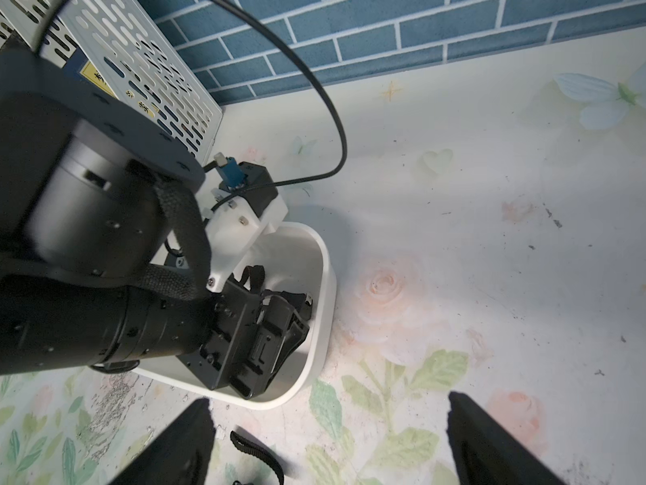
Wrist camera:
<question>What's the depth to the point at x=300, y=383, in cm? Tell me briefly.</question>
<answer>The estimated depth of the point at x=300, y=383 from the camera is 22.2cm.</answer>
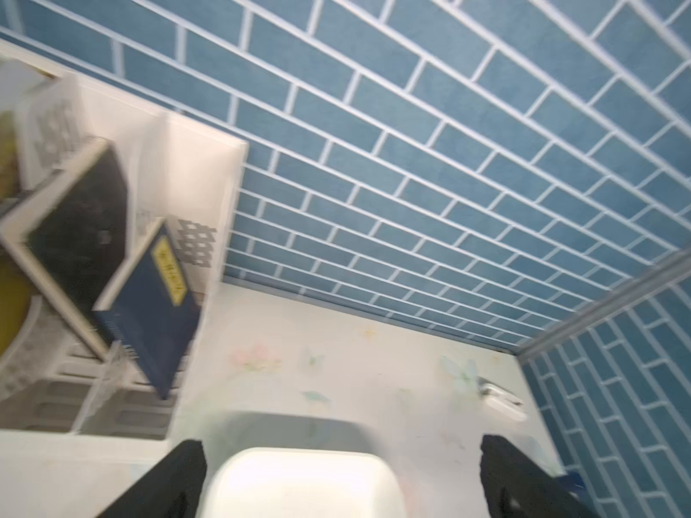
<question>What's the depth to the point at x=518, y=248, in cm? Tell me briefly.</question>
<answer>The estimated depth of the point at x=518, y=248 from the camera is 56.5cm.</answer>
